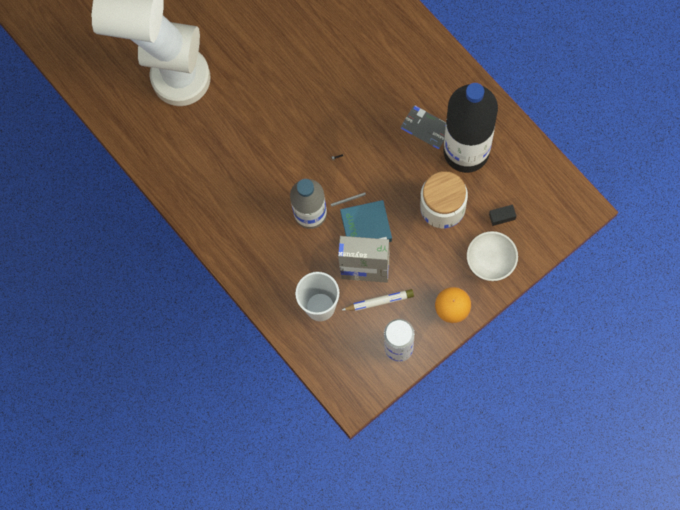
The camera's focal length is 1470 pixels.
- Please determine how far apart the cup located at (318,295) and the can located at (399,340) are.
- 0.23 meters
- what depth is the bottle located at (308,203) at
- 2.65 meters
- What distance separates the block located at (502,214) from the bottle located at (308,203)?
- 0.37 meters
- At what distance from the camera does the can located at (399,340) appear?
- 2.58 meters
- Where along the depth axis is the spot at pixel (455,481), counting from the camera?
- 3.39 meters
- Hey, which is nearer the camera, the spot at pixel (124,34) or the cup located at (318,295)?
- the spot at pixel (124,34)
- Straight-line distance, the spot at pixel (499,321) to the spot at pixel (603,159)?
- 0.48 meters
